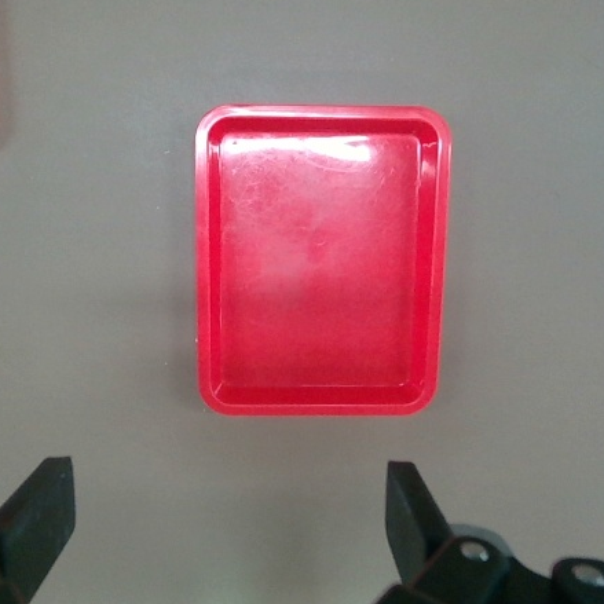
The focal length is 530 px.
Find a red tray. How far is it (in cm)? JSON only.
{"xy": [324, 200], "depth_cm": 58.4}
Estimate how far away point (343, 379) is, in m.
0.62
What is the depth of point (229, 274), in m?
0.59
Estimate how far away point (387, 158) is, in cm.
57.8
